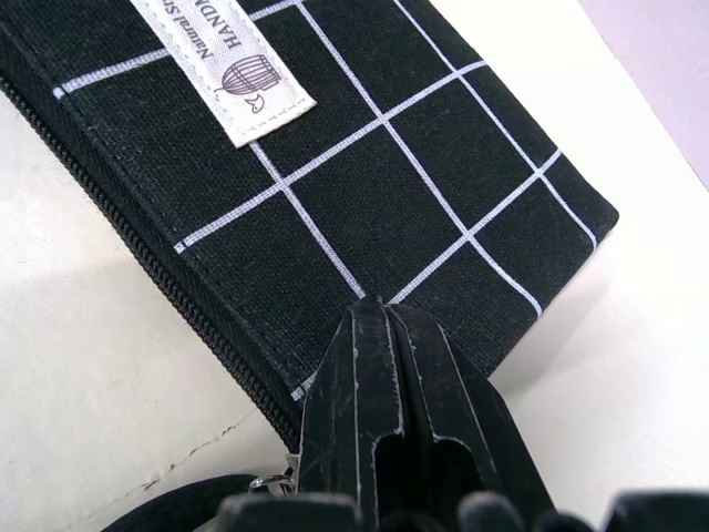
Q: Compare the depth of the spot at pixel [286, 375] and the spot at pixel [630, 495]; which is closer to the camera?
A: the spot at pixel [630, 495]
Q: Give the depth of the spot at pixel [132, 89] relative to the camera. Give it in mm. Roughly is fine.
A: ~99mm
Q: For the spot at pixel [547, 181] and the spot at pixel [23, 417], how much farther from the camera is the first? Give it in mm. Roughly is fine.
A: ~54mm
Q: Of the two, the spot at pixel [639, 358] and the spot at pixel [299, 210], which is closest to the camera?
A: the spot at pixel [299, 210]
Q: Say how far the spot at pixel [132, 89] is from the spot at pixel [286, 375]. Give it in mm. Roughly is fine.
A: ~73mm
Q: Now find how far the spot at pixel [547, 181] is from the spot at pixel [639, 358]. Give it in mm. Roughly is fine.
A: ~74mm
